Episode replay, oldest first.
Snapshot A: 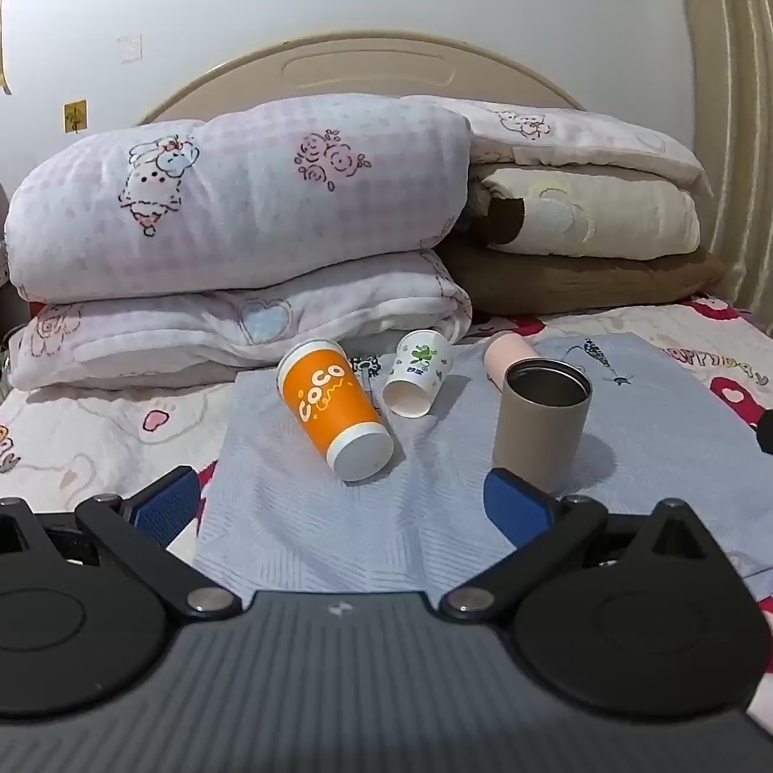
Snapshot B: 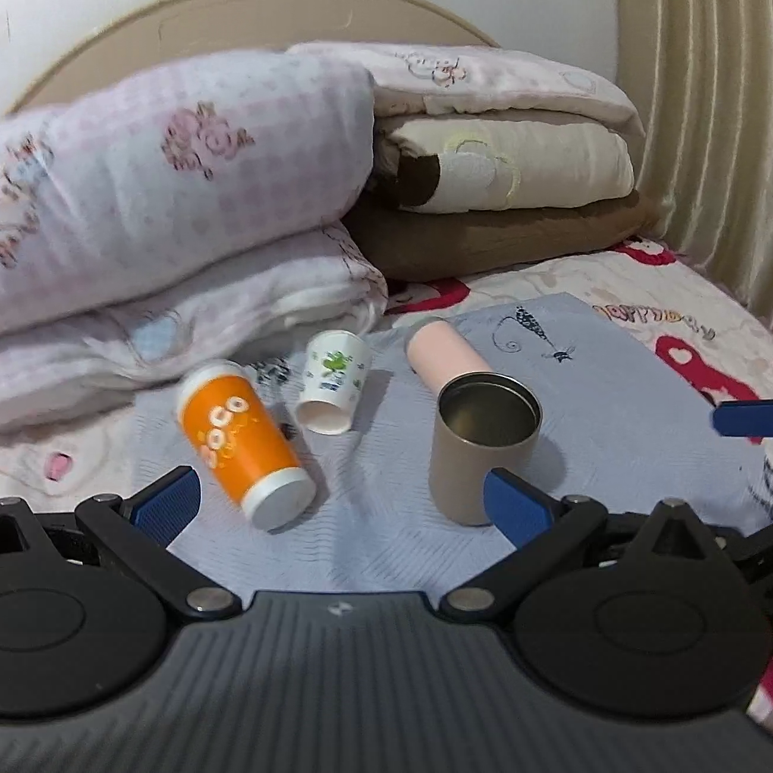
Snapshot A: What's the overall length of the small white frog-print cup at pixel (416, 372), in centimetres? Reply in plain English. around 10.0 centimeters
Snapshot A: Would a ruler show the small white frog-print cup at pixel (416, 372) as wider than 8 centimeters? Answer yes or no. no
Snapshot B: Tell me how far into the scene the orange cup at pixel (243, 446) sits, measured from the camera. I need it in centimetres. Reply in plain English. Somewhere near 32.8 centimeters.
